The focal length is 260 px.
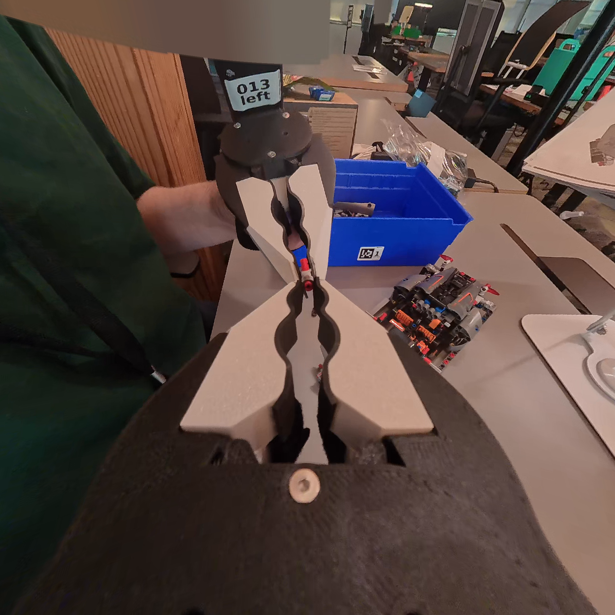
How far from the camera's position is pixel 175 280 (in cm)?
69.7

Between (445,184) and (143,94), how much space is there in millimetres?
621

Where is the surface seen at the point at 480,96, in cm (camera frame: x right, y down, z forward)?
(160.1, -195.0, 238.6)

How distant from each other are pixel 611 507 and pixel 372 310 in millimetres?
304

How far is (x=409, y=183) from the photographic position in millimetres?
542

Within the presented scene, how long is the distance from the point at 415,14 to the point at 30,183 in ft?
24.768

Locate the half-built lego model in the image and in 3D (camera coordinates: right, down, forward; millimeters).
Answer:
(439, 313), at (165, 7, 322)

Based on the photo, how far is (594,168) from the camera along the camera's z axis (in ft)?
0.963

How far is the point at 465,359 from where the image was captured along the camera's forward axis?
0.350 meters

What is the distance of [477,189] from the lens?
0.697 m

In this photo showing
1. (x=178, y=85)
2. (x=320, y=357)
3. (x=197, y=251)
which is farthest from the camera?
(x=197, y=251)

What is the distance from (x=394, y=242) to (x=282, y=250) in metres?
0.298

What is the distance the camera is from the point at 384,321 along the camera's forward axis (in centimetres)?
33.7

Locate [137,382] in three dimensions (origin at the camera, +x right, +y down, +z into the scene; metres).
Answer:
(-0.145, 0.064, 0.220)

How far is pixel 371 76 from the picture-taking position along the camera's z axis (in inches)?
62.04

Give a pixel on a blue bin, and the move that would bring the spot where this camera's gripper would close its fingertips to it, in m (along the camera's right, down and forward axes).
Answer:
(415, 219), offset (0.159, -0.114, 0.227)

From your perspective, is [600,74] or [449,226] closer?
[449,226]

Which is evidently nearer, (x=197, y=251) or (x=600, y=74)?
(x=197, y=251)

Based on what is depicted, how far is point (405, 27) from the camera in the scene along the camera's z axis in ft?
15.838
